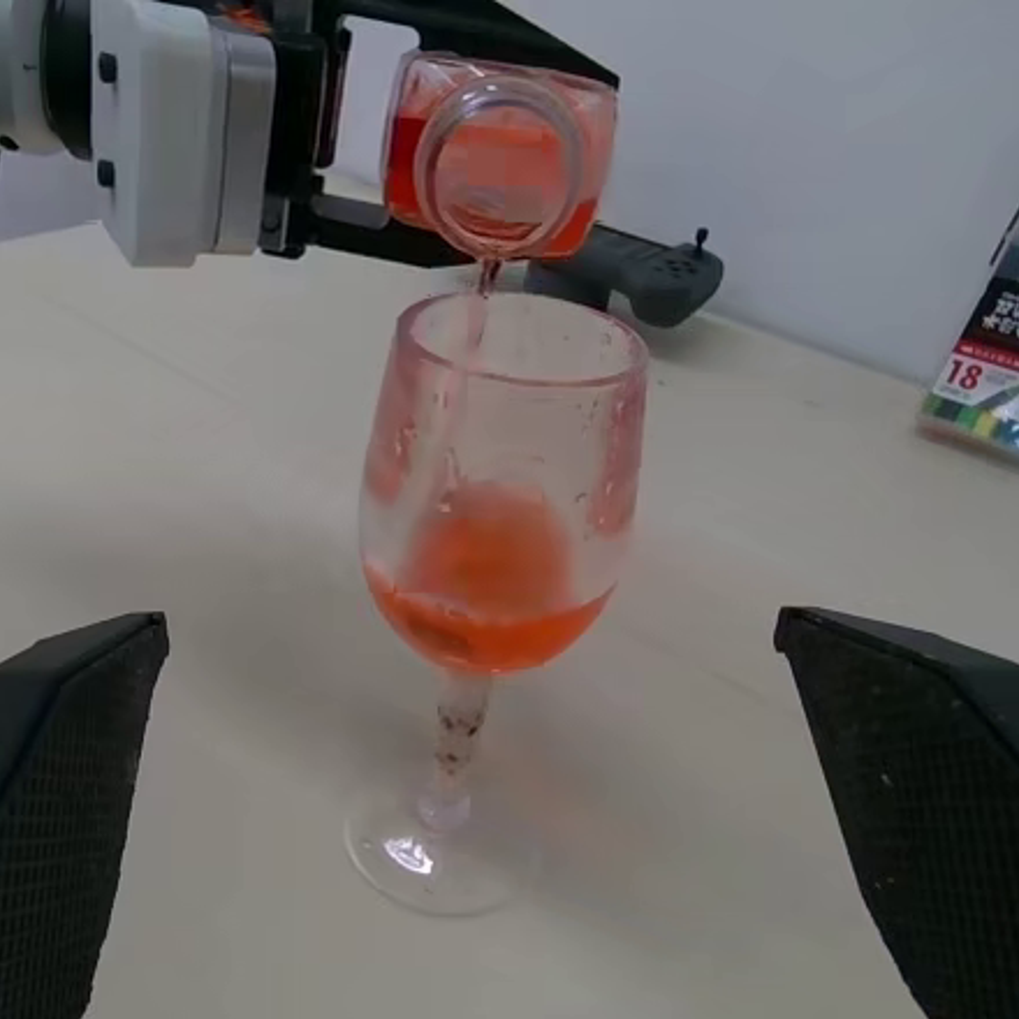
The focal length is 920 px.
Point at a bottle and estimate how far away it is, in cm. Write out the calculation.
Position in the image: (503, 156)
Endpoints: (386, 144), (606, 178)
Size in the image = sqrt((606 - 386)**2 + (178 - 144)**2) = 223 px
Actual size ~ 5.5 cm
Depth = focal length * actual size / size in the image = 920 * 5.5 / 223 = 22.7 cm
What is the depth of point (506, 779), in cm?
32.1
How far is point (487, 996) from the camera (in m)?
0.26
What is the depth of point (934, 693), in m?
0.08
